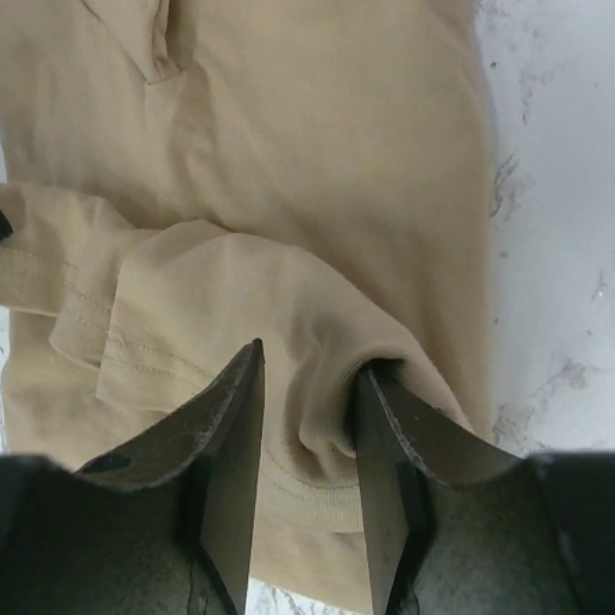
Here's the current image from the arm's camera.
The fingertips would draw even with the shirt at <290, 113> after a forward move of 0.09 m.
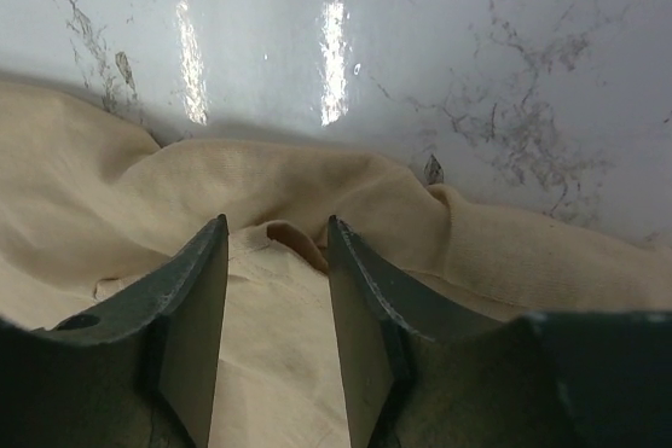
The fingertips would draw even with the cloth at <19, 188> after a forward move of 0.07 m.
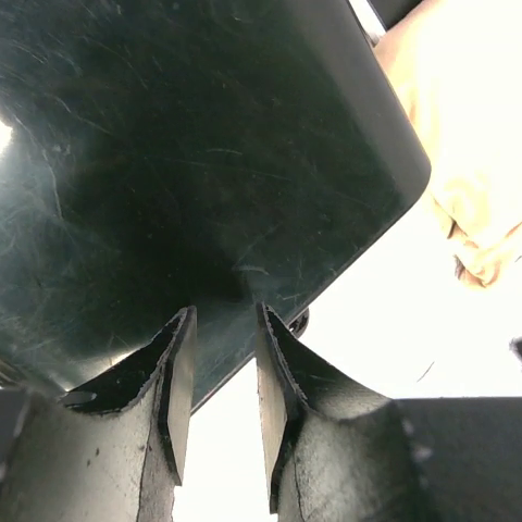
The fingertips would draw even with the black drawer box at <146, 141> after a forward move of 0.03 m.
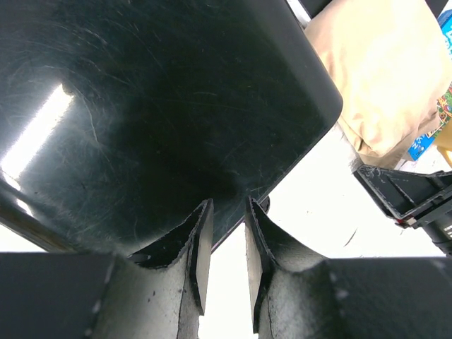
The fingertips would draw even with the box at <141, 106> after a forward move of 0.02 m.
